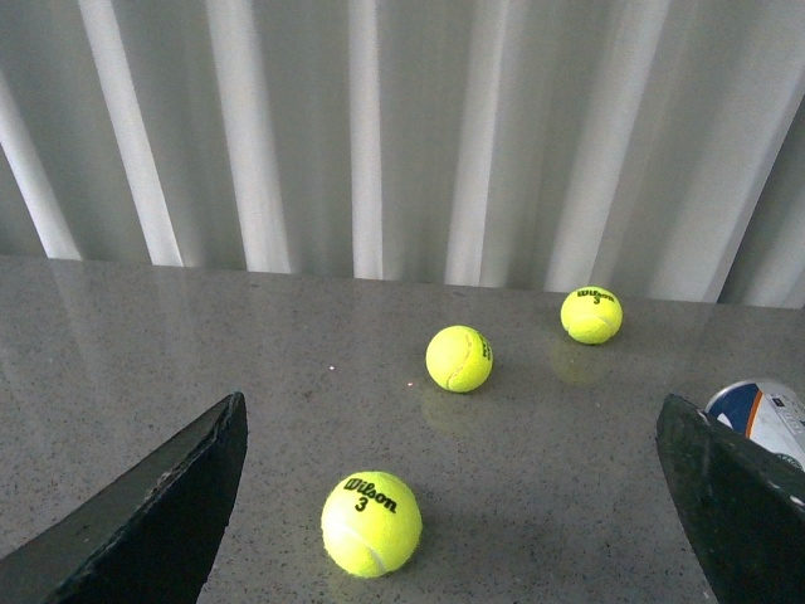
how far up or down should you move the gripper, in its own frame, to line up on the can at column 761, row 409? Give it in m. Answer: down by 0.188 m
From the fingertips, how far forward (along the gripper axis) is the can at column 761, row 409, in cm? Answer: ~21.4 cm
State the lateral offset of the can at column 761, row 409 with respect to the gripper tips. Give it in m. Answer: right by 0.267 m
